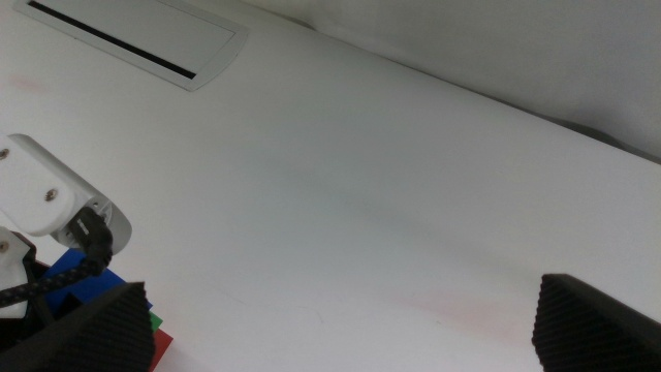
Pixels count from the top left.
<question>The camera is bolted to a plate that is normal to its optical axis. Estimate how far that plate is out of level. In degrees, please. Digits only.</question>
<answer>30</answer>
